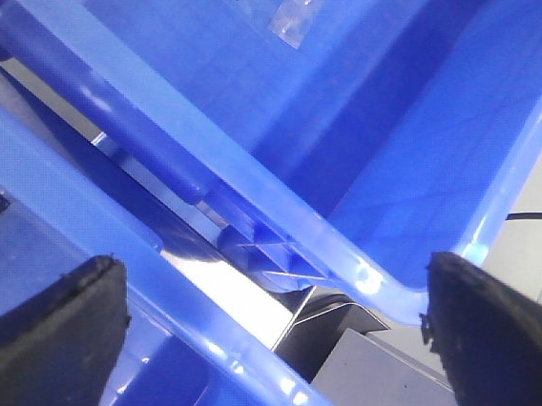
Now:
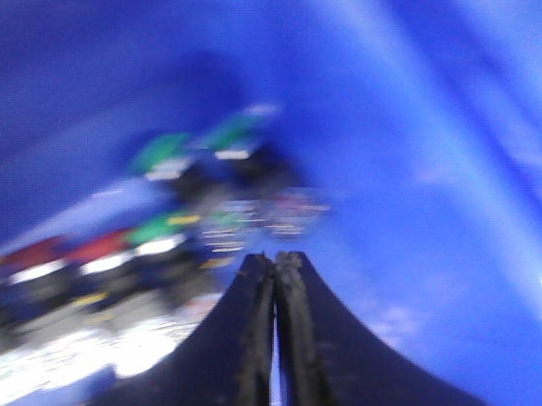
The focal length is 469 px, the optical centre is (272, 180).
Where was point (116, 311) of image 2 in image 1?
out of view
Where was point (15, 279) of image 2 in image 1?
out of view
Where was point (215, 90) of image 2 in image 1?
out of view
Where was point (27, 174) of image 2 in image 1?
out of view
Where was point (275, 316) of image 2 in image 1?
on the gripper
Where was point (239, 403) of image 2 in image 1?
on the gripper
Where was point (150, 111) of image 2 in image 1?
out of view
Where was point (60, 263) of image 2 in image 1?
out of view
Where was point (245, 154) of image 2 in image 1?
out of view
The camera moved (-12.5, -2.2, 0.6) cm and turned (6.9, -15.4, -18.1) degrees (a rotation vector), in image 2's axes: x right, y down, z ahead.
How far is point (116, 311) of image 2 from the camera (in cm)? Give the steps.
Same point in image 1: out of view, so can't triangulate
Depth by eye ≈ 25.9 cm
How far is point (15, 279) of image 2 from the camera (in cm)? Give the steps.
Same point in image 1: out of view, so can't triangulate
Depth by eye ≈ 25.9 cm
